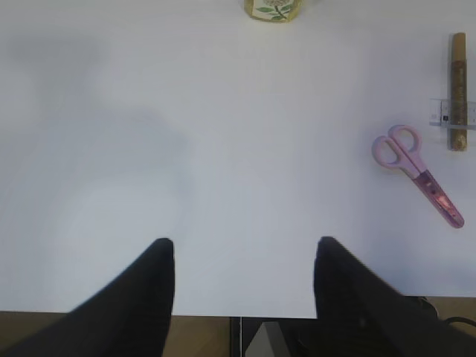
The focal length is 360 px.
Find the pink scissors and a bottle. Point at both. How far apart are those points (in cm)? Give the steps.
Pink scissors: pixel (409, 161), depth ≈ 39.2 cm
Bottle: pixel (266, 10), depth ≈ 38.0 cm
Difference across the image ≈ 21.8 cm
Depth difference = 39.2 − 38.0 = 1.2 cm
Total distance = √(difference across the image² + depth difference²) = √(21.8² + 1.2²) = 21.8 cm
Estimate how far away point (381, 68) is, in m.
0.404
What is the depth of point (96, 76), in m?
0.393
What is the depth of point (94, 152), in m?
0.385
